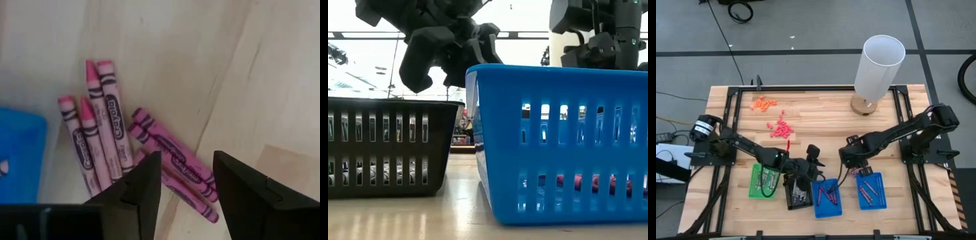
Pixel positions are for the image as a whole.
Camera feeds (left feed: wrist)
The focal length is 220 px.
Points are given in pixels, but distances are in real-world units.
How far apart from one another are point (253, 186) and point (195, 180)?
0.272 ft

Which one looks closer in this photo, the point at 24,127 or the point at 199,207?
the point at 24,127

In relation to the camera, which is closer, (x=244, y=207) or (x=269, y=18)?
(x=244, y=207)

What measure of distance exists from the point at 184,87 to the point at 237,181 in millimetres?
77

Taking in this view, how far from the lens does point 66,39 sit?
129 millimetres

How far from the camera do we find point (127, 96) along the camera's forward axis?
13.9 centimetres

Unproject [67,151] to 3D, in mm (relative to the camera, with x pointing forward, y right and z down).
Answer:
(147, -61, 21)

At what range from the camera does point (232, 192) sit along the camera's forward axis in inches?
3.17

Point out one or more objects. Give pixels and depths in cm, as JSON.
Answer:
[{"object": "worktop", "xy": [277, 79], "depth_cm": 13.9}]

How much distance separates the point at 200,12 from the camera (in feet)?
0.418

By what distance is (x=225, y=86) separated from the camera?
0.139 m

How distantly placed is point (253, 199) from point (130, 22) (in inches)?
4.44

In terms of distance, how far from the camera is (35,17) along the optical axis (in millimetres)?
125

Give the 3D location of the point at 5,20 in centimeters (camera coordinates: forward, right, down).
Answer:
(12.5, -8.7, -5.6)

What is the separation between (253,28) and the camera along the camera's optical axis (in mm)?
131

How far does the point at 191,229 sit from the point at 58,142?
4.61 inches

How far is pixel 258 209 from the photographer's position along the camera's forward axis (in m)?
0.062

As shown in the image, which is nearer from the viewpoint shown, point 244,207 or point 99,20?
point 244,207
